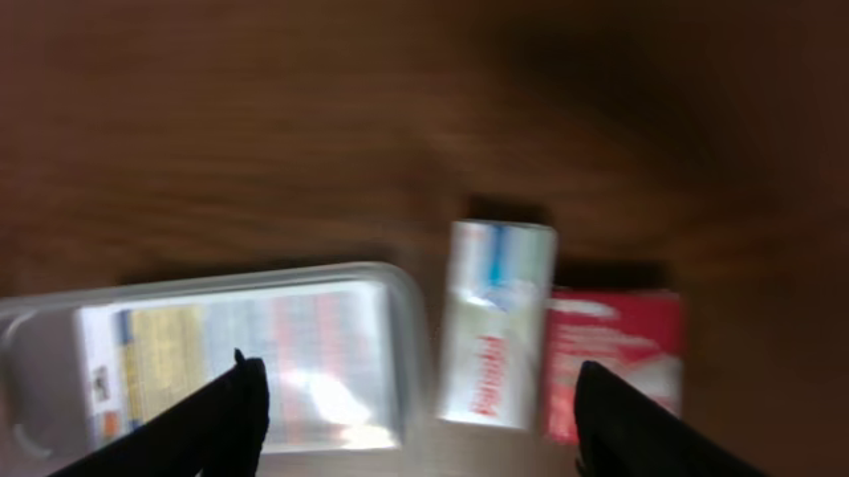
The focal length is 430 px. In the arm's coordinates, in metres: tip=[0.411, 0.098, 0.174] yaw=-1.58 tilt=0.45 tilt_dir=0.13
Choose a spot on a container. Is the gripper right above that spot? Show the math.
Container: at (110, 350)
Going straight down, the gripper lands at: (441, 294)
Error right in the image ≈ -0.205 m
Error up in the image ≈ -0.035 m
Image right, in the arm's axes = (cos(yaw), sin(yaw)) = (cos(-1.58), sin(-1.58)) = (-0.009, -1.000)
Image up, in the arm's axes = (-sin(yaw), cos(yaw)) = (1.000, -0.009)
Move = error right × image right + error up × image up = -0.205 × (-0.009, -1.000) + (-0.035) × (1.000, -0.009) = (-0.033, 0.205) m
New position = tip + move = (0.411, 0.098) + (-0.033, 0.205) = (0.378, 0.303) m
Distance to move = √((-0.033)² + 0.205²) = 0.208 m
Lined up (within 0.02 m)? 0.208 ≥ 0.02, so no
